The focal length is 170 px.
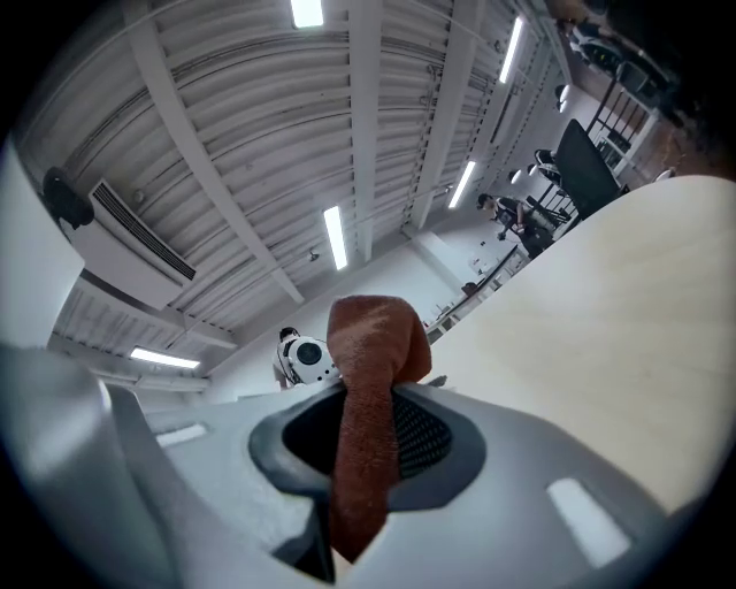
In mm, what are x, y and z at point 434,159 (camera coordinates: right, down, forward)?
(1196, -2529, 2638)

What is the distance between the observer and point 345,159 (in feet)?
6.56

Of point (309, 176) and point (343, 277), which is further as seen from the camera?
point (343, 277)

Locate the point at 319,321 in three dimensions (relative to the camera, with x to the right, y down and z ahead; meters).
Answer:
(-1.043, 0.548, 3.462)

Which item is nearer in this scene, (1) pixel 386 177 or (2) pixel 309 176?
(2) pixel 309 176

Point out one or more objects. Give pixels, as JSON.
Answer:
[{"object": "brown cloth", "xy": [368, 391]}]

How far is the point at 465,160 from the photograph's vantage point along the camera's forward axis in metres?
3.38

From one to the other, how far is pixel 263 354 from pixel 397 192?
429.8cm

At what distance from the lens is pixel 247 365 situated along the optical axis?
3071 millimetres

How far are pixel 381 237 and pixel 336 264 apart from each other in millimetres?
1849

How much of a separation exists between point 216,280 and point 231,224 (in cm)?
112.6

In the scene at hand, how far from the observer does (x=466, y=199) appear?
4793mm

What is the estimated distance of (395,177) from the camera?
9.202 ft

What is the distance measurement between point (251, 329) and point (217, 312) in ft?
3.00

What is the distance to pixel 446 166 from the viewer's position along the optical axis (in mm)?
3252

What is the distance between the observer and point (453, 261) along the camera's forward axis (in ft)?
12.47

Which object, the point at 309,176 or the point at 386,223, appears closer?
the point at 309,176

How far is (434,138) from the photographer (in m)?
2.32
